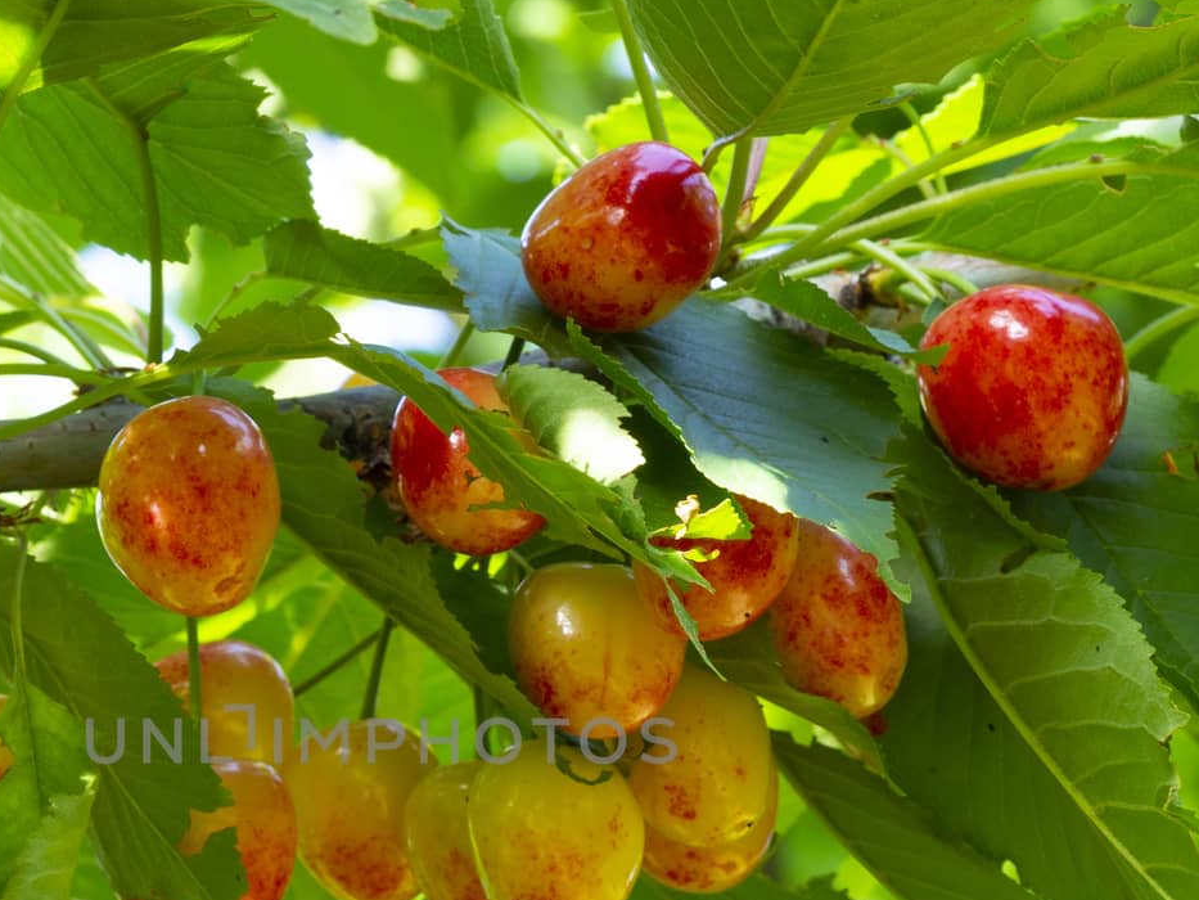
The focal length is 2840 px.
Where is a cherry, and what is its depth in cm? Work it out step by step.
Position in the image: (190, 504)
Edge pixels: (184, 397), (194, 616)
Span in pixels = sqrt((194 - 184)**2 + (616 - 397)**2) = 219 px
Actual span ~ 2.2 cm
Distance = focal length * actual span / span in pixels = 2840 * 2.2 / 219 = 28.5 cm
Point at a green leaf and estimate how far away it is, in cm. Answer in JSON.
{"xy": [1095, 784], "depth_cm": 29.4}
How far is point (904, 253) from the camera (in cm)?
33.3
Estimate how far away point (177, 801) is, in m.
0.30
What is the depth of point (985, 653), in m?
0.30
